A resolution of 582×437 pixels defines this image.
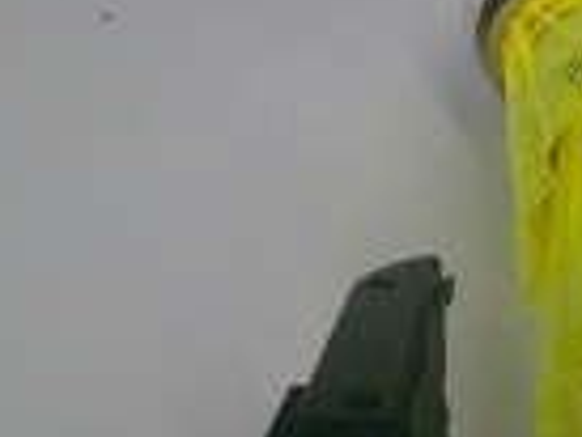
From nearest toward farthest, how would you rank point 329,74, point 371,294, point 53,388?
1. point 371,294
2. point 53,388
3. point 329,74

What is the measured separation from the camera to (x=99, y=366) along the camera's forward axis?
0.521 feet

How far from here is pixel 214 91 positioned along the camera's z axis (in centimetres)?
19.2

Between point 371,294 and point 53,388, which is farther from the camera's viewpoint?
point 53,388

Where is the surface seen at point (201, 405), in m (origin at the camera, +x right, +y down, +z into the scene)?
(-0.013, 0.030, 0.151)

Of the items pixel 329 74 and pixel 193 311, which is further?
pixel 329 74

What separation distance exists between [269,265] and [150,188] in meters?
0.029

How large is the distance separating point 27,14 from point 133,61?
2.8 centimetres

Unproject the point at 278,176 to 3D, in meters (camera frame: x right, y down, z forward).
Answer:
(-0.001, -0.008, 0.177)

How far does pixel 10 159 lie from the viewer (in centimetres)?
18.9

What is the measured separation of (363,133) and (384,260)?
1.18 inches

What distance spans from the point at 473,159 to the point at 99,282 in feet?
0.227

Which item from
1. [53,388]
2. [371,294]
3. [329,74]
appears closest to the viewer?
[371,294]

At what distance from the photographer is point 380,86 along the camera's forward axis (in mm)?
187

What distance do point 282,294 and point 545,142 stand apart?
5.6 cm

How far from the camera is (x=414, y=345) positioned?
8.3cm

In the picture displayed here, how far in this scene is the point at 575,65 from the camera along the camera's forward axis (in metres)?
0.132

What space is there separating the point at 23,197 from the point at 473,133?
83mm

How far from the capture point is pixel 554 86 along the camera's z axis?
133mm

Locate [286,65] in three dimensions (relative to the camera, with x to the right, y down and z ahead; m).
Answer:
(0.000, -0.031, 0.194)

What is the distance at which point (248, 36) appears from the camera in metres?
0.201

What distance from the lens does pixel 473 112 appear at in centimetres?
18.0
